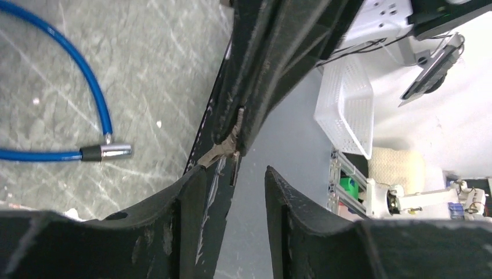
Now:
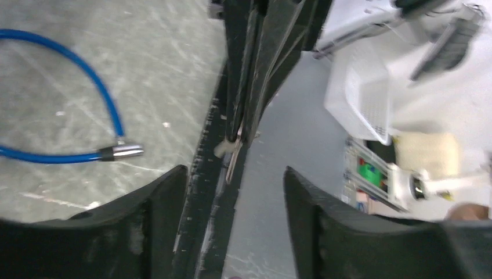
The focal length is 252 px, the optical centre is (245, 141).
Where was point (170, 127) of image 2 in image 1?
[164, 127]
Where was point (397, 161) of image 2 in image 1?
[369, 175]
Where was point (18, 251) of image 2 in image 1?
on the gripper
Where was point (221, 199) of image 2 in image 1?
[212, 209]
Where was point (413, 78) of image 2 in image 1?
[403, 97]
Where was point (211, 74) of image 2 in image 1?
[209, 74]
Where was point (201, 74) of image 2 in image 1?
[199, 73]
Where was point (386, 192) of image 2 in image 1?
[363, 205]
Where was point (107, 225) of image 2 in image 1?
on the gripper
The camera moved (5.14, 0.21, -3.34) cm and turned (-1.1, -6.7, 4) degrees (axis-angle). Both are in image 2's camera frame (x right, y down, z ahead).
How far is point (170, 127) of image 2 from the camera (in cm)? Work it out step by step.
Same point in image 1: (164, 127)
Lens distortion: small
Without the rotation = (164, 127) rotated by (1.1, 6.7, -4) degrees = (194, 127)
Shift in x = 194 - 170 = 24 px
Pixels from centre = 194 - 245 = -51 px
Depth = (focal length * move right - pixels from centre * move ahead) / shift = (252 * 5.14 - (-51) * (-3.34)) / 24 = (1295.28 - 170.34) / 24 = 1124.94 / 24 = 46.9 cm
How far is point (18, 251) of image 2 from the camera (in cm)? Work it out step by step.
Same point in image 1: it moves with the camera, so can't triangulate
Estimated depth ~ 4.3 cm
